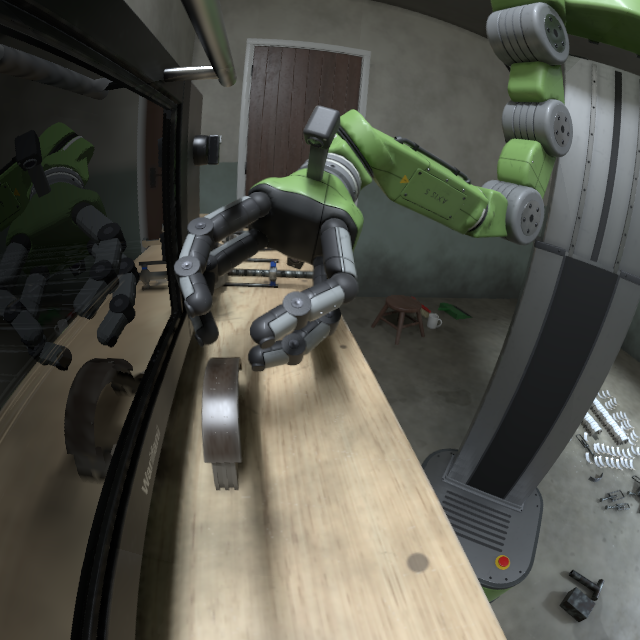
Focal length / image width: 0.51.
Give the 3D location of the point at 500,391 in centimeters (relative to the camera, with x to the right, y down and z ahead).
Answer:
(44.9, 17.8, 72.0)

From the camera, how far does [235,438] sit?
0.175 metres

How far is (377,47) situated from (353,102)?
58.3 centimetres

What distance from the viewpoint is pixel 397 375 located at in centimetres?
184.6

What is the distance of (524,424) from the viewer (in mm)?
702

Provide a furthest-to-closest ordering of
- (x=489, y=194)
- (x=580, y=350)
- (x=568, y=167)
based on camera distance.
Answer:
(x=580, y=350) > (x=568, y=167) > (x=489, y=194)

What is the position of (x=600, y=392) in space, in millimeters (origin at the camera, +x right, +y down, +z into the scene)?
(2009, 519, 1710)

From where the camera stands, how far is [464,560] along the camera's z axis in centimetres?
13.8

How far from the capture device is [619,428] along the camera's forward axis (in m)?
1.300

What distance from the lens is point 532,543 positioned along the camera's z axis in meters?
0.656

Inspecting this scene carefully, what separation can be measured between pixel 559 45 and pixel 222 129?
228.3cm

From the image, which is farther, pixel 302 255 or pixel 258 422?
pixel 302 255

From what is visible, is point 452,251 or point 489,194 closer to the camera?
point 489,194

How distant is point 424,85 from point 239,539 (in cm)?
295.6

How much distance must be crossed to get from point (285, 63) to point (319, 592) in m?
2.581

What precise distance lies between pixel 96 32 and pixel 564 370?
2.847 ft

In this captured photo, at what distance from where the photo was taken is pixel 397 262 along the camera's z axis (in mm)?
2796

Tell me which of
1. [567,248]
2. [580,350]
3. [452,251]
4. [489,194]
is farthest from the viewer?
[452,251]

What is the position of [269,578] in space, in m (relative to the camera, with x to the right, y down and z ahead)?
(-0.026, 0.131, 0.130)

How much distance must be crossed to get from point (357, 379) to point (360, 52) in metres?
2.537

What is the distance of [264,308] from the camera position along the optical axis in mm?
414

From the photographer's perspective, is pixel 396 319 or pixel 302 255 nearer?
pixel 302 255

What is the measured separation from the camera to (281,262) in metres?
0.596
